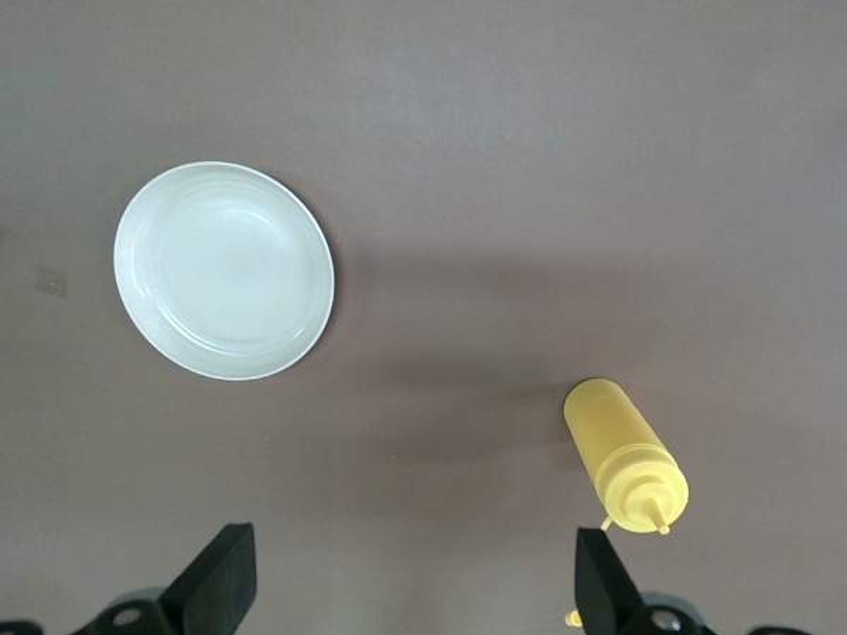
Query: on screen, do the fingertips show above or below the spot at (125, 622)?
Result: The fingertips appear above the spot at (125, 622) in the image.
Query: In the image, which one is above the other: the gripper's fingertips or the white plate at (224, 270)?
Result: The white plate at (224, 270) appears above the gripper's fingertips in the image.
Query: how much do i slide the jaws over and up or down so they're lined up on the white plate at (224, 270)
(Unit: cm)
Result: Needs 20 cm left and 9 cm up to point at the white plate.
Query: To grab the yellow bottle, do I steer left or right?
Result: Should be right.
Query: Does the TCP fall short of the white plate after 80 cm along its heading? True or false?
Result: False
